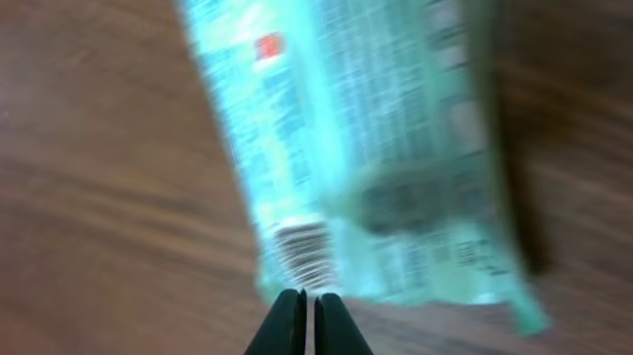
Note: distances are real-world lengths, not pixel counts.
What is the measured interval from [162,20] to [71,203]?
9.6 centimetres

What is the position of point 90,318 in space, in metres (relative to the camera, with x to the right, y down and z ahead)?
(-0.106, 0.066, 0.214)

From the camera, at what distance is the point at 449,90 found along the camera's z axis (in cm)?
10.6

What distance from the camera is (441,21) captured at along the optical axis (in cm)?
10.1

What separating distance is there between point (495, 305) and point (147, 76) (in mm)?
129

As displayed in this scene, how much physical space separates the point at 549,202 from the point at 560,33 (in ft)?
0.138

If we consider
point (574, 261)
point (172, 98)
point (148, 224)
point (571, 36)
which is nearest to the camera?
point (571, 36)

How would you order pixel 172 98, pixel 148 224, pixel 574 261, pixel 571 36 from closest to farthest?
pixel 571 36, pixel 574 261, pixel 172 98, pixel 148 224

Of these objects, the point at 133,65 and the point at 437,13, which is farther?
the point at 133,65

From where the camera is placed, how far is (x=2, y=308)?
0.796 ft

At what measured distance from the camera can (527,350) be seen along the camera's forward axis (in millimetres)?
134

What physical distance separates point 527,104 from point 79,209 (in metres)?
0.171

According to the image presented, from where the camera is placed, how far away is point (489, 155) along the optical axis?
0.112m

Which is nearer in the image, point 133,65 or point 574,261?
point 574,261

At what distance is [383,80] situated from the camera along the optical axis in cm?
10.8

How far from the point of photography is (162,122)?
0.150m

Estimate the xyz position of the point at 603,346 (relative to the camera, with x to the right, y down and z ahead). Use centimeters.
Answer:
(7.8, 4.6, 12.5)

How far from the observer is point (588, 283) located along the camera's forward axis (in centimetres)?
12.0

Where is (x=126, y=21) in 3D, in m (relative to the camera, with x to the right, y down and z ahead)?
(-0.061, -0.050, 0.139)

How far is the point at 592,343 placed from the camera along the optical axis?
0.126 meters

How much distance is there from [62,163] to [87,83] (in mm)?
41

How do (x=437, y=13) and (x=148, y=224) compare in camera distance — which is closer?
(x=437, y=13)

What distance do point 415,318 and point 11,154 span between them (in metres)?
0.174
